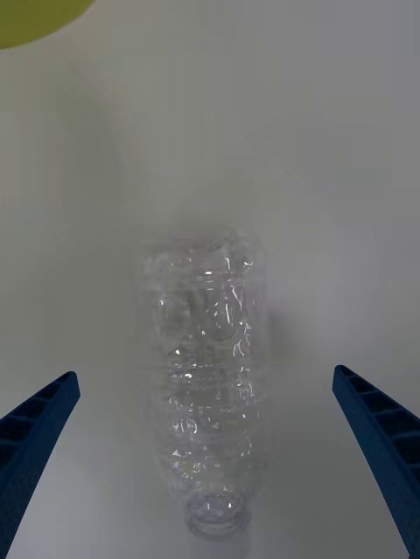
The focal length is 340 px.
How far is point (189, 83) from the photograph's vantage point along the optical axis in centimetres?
18.9

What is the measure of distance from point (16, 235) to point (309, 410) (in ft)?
0.639

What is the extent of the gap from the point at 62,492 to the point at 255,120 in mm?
243

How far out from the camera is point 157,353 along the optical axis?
0.643ft

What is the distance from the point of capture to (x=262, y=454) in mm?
195

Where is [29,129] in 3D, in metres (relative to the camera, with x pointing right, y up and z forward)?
(-0.101, 0.086, 0.193)

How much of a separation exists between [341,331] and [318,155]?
3.86 inches

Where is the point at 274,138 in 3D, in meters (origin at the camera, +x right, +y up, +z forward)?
(0.036, 0.079, 0.189)

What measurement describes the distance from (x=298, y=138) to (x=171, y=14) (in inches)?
3.85

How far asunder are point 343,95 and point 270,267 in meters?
0.102

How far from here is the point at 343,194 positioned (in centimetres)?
18.8

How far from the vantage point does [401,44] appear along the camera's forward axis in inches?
7.22

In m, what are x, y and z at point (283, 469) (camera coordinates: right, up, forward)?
(0.043, -0.108, 0.196)

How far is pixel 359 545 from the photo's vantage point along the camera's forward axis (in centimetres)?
19.6

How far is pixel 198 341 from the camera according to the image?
19.4 centimetres

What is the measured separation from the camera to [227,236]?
19.2 cm

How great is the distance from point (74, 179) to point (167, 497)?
0.193 metres

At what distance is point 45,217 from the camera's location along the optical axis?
0.195 meters
